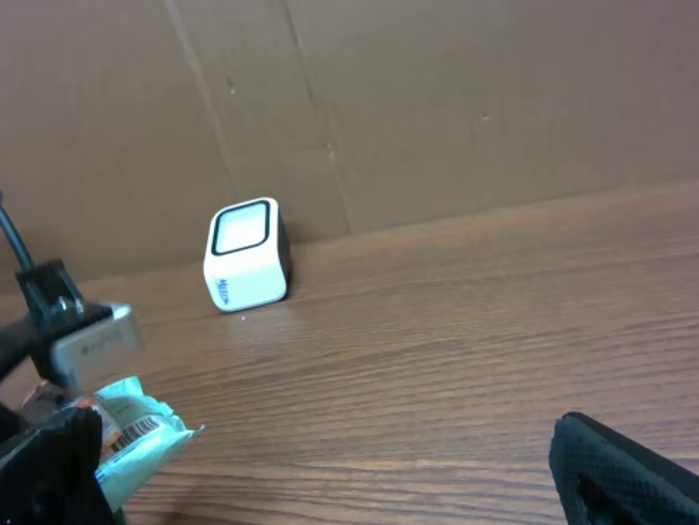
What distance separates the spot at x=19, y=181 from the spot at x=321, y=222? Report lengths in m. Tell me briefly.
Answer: Looks like 0.49 m.
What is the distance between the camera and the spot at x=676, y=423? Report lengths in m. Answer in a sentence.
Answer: It's roughly 0.28 m from the lens.
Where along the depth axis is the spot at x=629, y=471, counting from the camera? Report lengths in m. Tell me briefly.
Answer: Around 0.07 m.
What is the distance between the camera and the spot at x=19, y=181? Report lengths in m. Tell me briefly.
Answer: 0.72 m from the camera.
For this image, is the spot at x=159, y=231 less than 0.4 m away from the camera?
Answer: No
